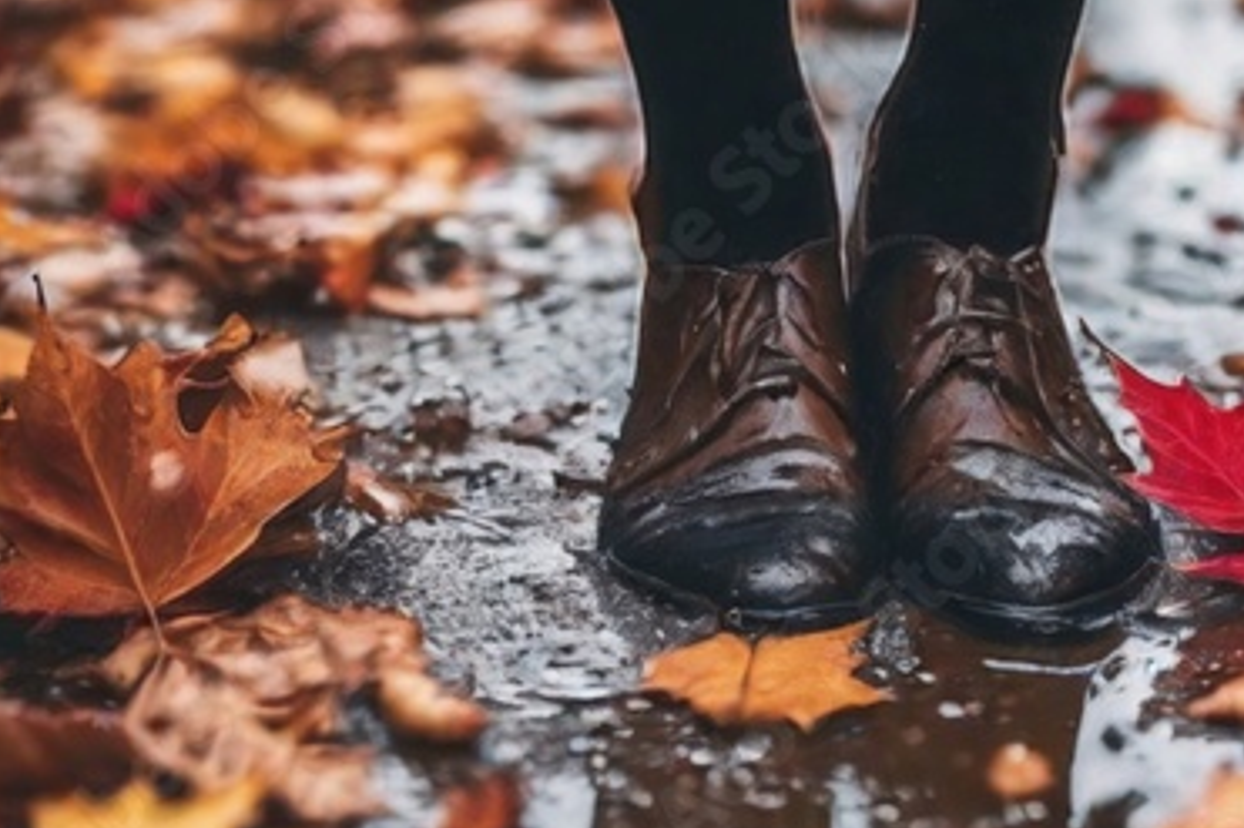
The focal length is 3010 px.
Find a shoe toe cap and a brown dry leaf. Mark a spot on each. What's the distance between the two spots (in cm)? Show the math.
Shoe toe cap: pixel (1027, 554), depth ≈ 104.7 cm
Brown dry leaf: pixel (132, 481), depth ≈ 102.9 cm
Difference across the image ≈ 30.8 cm
Depth difference = 104.7 - 102.9 = 1.8 cm
Total distance = sqrt(difference across the image^2 + depth difference^2) = sqrt(30.8^2 + 1.8^2) = 30.9 cm
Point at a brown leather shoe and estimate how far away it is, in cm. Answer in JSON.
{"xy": [990, 444], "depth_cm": 107.5}
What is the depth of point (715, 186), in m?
1.095
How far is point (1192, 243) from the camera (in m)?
1.375
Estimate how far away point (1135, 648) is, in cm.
103.4
